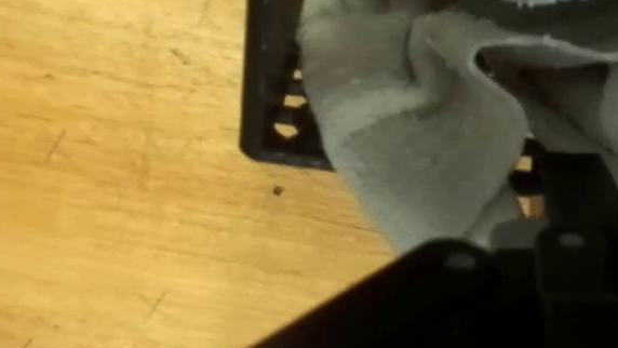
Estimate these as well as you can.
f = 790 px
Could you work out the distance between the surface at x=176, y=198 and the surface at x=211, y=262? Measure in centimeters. 3.4 centimeters.
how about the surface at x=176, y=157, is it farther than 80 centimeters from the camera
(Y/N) N.
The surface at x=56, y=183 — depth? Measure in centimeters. 34.9 centimeters.
